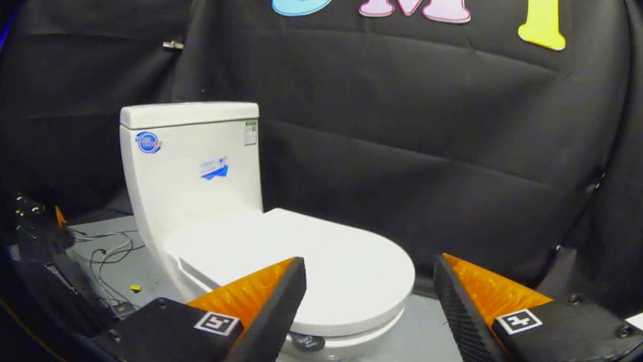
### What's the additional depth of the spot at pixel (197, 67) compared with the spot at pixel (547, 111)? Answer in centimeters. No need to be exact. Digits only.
61

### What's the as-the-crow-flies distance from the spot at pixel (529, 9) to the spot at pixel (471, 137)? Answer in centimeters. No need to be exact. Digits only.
52

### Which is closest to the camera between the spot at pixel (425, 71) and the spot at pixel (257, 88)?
spot at pixel (425, 71)

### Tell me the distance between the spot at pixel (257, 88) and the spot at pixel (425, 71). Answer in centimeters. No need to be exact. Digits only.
64

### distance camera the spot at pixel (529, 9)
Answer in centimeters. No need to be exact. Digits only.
44

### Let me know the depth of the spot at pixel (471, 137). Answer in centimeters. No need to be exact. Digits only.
66

